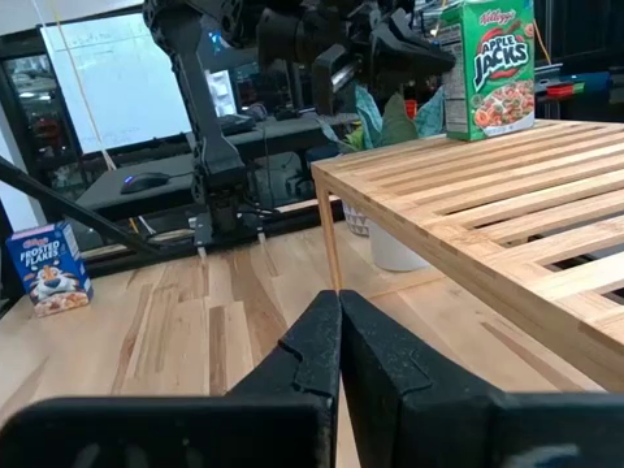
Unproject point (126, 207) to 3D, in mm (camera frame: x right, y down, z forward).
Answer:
(-472, -68, 1062)

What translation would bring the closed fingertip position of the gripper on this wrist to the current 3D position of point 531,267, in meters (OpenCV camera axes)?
(0.078, -0.005, 0.058)

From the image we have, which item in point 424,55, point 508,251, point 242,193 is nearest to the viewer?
point 508,251

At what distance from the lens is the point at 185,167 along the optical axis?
1269mm

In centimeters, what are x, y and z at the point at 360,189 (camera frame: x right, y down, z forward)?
(3.6, -3.3, 31.5)

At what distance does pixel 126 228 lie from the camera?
2.466ft

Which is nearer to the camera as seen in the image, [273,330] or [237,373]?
[237,373]

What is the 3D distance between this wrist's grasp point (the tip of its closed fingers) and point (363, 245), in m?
0.561

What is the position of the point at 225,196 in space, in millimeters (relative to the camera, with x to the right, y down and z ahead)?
(-151, -65, 735)

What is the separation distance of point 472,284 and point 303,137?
3.418 ft

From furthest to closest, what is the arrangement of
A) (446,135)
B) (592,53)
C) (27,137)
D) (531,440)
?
(592,53) → (27,137) → (446,135) → (531,440)

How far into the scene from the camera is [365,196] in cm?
29.6

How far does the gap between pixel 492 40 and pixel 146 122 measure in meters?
3.465

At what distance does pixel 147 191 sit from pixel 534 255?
1070 mm

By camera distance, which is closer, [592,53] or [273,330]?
[273,330]

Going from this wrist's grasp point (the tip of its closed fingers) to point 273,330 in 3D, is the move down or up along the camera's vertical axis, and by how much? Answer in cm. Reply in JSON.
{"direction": "down", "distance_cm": 9.0}

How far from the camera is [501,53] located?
15.45 inches

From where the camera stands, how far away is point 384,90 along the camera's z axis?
1.381 feet

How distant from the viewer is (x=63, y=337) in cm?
53.6

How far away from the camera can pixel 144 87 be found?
132.08 inches

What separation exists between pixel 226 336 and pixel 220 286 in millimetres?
139

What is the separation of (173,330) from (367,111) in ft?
1.219

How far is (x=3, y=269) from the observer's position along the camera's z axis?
665mm

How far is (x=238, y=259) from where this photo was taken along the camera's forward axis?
27.46 inches

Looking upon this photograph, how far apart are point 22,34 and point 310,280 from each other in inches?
150.26

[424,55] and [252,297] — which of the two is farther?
[252,297]

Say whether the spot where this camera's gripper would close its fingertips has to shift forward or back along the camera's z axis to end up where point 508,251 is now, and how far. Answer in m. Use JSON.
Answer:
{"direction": "forward", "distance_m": 0.074}
